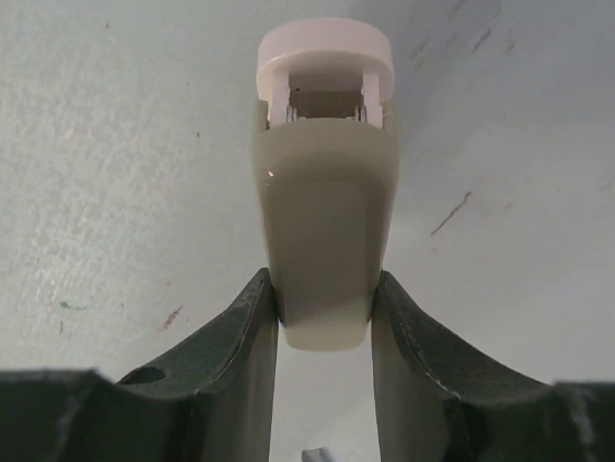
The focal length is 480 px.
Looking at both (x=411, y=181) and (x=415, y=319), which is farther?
(x=411, y=181)

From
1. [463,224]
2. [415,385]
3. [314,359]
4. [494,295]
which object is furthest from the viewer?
[314,359]

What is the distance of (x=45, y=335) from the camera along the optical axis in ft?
0.828

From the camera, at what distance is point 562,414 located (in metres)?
0.032

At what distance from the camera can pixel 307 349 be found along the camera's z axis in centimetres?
13.9

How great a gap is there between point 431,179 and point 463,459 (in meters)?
0.146

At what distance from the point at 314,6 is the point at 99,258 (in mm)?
142

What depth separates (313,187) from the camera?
90 millimetres

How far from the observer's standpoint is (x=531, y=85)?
0.159m

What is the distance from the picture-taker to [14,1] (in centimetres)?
14.6

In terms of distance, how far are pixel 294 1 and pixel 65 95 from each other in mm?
84

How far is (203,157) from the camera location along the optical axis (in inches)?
7.11

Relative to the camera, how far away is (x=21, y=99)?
0.167m

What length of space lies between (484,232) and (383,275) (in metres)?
0.093

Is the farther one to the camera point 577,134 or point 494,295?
point 494,295

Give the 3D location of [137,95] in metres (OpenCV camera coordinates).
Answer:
(-0.057, -0.046, 0.165)

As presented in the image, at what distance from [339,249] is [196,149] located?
94 mm

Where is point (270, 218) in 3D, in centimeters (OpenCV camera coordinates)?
(-0.7, -0.3, 9.6)

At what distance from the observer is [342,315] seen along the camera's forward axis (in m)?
0.126

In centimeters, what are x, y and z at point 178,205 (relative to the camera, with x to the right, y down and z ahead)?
(-5.1, -1.0, 19.6)

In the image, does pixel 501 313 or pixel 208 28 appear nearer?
pixel 208 28

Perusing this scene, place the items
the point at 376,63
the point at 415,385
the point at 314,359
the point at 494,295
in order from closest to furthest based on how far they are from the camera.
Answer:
1. the point at 415,385
2. the point at 376,63
3. the point at 494,295
4. the point at 314,359

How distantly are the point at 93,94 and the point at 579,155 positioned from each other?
0.580ft
